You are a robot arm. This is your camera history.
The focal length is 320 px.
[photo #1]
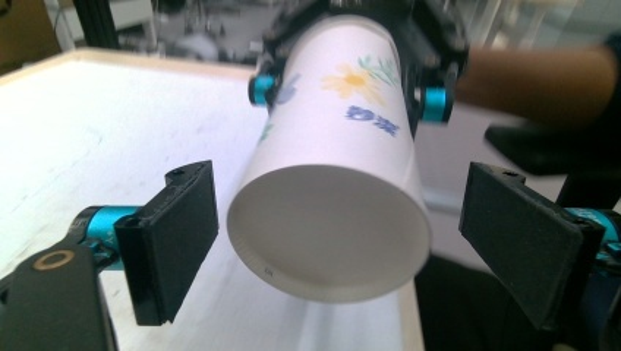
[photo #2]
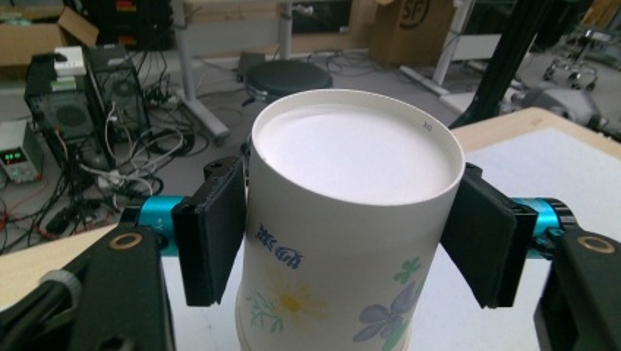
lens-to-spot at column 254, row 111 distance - 1770 millimetres
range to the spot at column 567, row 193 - 398 millimetres
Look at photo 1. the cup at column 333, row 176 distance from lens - 86 millimetres
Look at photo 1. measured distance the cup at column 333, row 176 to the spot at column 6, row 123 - 431 millimetres
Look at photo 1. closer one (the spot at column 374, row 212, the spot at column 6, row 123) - The spot at column 374, row 212
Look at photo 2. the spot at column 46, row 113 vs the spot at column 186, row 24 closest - The spot at column 46, row 113
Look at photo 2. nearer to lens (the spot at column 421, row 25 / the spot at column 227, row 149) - The spot at column 227, row 149
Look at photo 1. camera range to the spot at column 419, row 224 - 91 millimetres
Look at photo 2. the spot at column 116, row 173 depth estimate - 1201 millimetres
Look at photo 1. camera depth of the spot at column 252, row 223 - 99 millimetres
